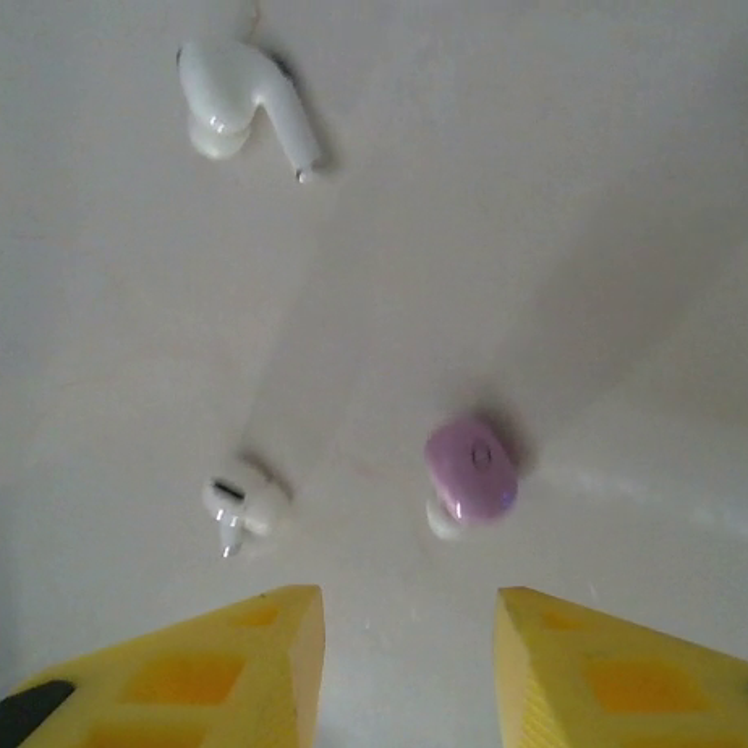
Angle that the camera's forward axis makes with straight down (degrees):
39
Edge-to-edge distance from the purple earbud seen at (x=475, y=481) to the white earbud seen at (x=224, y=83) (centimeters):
5.4
